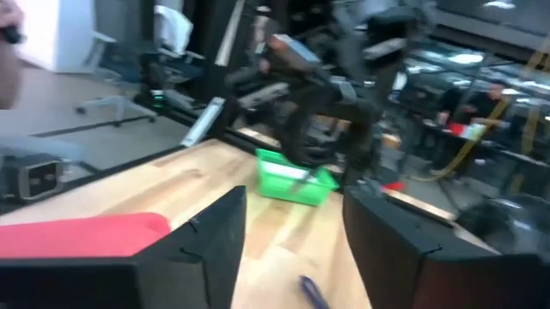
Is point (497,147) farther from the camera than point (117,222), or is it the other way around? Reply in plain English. Point (497,147) sits farther back.
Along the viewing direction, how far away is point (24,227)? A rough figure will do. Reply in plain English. Close to 24 cm.
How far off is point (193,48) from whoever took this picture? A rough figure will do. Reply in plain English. 360 cm, roughly.
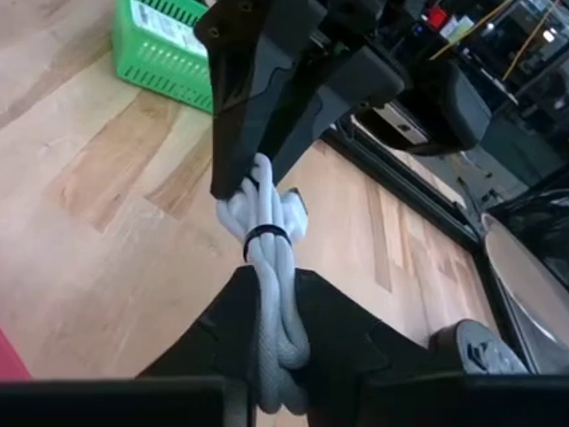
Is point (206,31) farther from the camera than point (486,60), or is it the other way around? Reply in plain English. Point (486,60) sits farther back.
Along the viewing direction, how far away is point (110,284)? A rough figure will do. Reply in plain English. Close to 24 cm.
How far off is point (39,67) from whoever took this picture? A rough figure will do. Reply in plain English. 31 cm, roughly.
